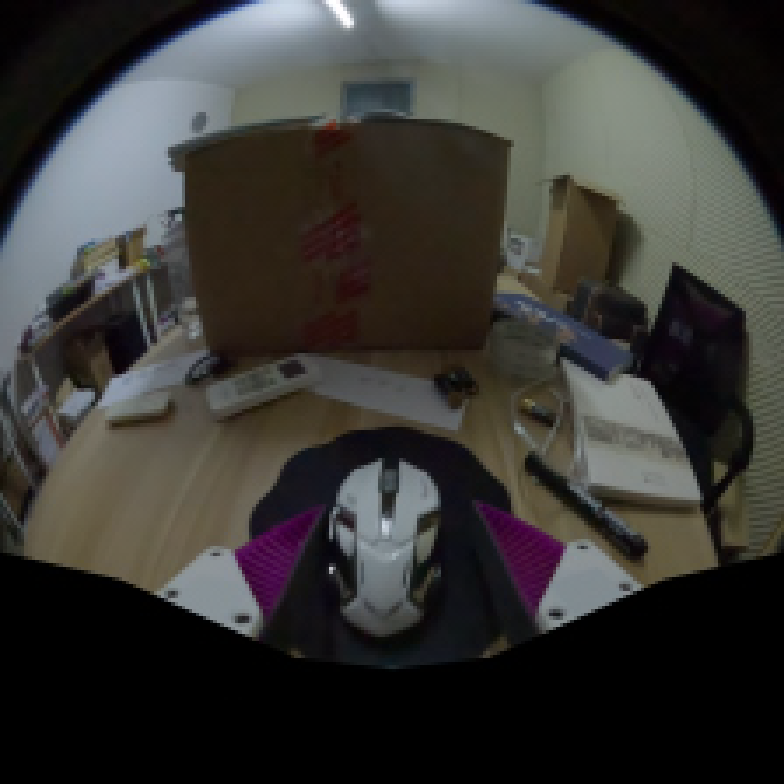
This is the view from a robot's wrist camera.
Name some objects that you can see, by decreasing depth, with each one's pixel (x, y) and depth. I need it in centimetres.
large cardboard box: [582, 218], 142.2 cm
small black object: [211, 365], 35.9 cm
clear plastic container: [519, 351], 35.5 cm
white paper sheet: [369, 386], 34.8 cm
small black object: [460, 376], 34.5 cm
large cardboard box: [372, 236], 32.6 cm
white remote control: [257, 386], 31.3 cm
black marker pen: [586, 505], 19.8 cm
black mouse pad: [460, 624], 14.0 cm

